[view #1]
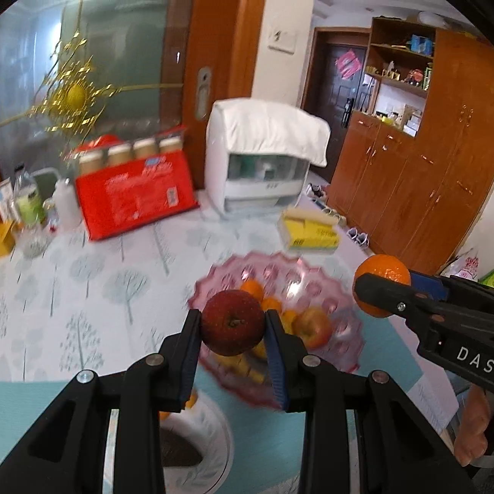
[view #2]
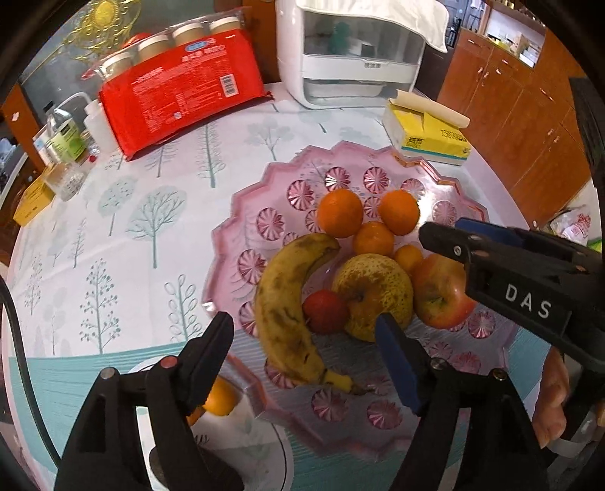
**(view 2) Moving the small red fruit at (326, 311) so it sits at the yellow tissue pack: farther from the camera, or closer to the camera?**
farther

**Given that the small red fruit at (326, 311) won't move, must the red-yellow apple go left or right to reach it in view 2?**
left

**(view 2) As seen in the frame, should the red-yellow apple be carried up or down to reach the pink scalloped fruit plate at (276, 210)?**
up

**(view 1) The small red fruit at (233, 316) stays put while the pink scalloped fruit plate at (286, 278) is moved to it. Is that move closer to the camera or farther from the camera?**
closer

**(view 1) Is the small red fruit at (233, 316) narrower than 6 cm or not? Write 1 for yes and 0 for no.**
1

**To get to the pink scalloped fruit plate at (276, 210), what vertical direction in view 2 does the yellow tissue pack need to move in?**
down

